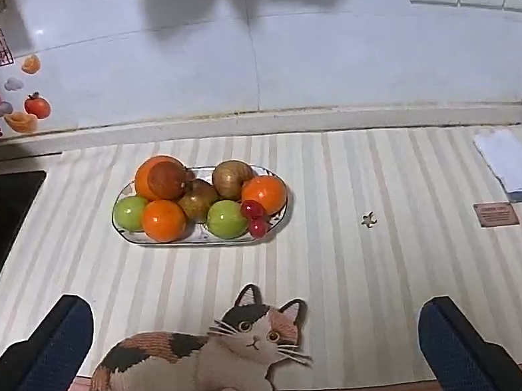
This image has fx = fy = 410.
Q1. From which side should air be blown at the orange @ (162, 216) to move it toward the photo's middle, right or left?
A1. Left.

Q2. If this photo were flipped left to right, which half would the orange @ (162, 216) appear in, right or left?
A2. Right.

